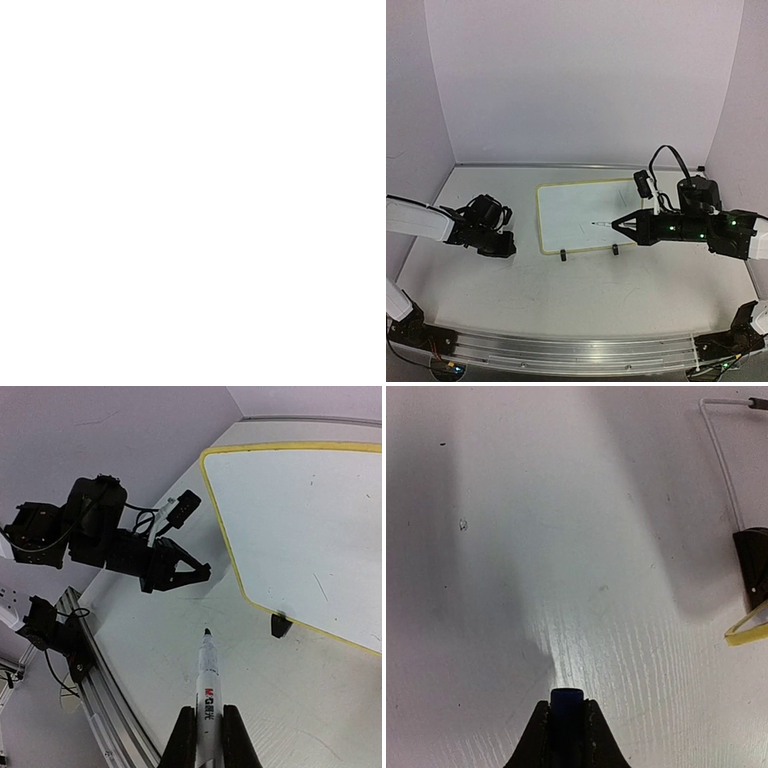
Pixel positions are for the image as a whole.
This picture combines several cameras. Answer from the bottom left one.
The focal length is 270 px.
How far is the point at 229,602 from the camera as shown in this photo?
41.1 cm

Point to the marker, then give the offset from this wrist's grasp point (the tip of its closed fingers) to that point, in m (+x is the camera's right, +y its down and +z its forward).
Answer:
(207, 672), offset (-0.003, -0.013, 0.013)

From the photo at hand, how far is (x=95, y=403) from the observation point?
0.55 metres

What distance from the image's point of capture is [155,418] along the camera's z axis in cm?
64.8

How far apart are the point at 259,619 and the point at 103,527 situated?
0.24m

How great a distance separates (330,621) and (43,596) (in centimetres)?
69.3

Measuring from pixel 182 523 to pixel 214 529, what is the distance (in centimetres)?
16.6

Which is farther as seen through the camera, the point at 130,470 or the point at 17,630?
the point at 130,470

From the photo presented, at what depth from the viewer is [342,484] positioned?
0.542ft

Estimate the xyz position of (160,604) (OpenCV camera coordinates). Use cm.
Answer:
(-5.6, 5.0, 50.0)

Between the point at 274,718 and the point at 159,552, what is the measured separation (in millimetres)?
250

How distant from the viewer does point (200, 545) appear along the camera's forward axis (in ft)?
1.72

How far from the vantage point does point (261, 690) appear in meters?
0.31

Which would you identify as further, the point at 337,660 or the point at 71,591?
the point at 71,591

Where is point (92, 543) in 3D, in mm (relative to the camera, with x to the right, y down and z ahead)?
(-128, -44, 340)

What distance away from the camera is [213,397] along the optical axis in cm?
70.0

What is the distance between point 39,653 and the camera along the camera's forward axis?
0.69 metres

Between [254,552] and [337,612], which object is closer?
[337,612]
